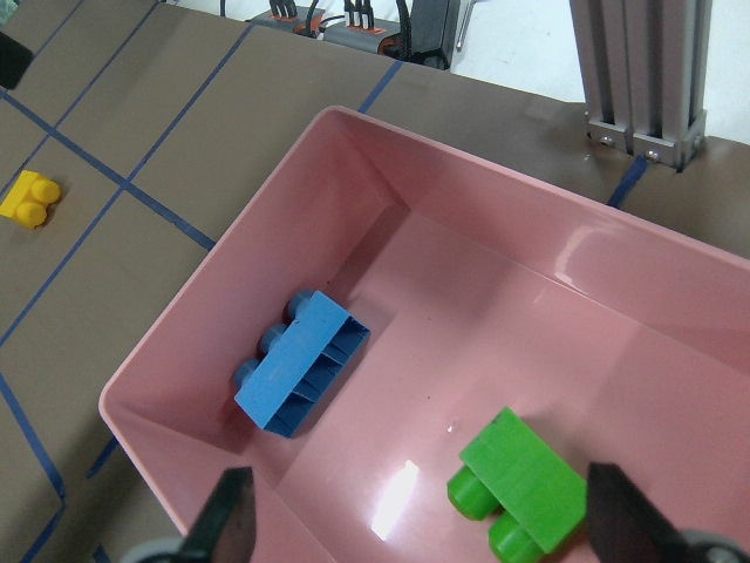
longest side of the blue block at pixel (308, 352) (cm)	9
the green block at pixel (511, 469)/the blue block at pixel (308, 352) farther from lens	blue block
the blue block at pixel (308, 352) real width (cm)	6
